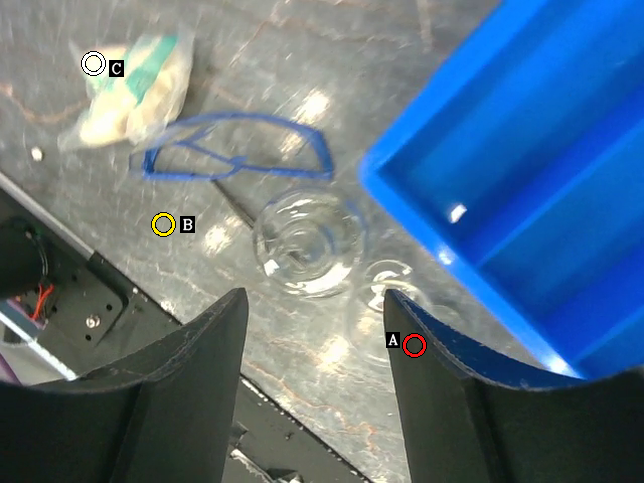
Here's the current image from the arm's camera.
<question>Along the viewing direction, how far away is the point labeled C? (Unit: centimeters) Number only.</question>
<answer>28.1</answer>
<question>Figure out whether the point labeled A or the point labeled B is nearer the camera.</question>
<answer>point labeled A</answer>
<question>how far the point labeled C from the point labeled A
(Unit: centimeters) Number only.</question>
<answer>30.2</answer>
